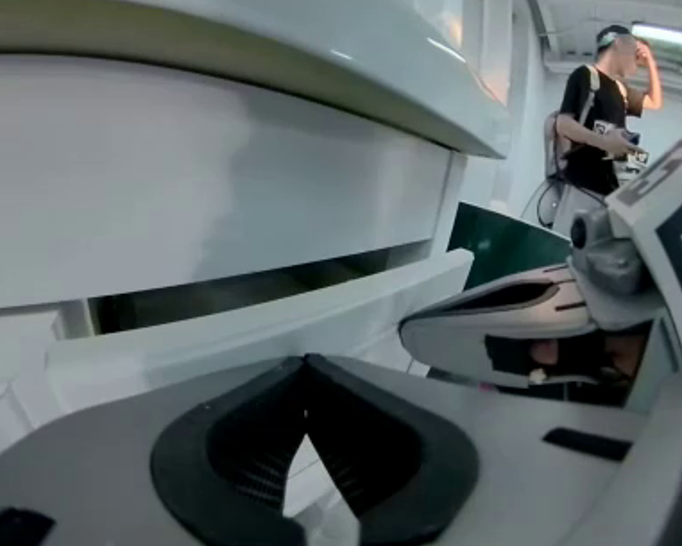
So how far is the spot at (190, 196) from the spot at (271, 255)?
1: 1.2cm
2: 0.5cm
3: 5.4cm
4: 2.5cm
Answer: 3
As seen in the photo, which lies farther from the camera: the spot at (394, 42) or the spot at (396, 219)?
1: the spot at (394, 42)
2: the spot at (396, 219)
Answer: 2
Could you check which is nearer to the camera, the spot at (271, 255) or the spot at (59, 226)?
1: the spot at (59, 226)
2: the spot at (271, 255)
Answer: 1
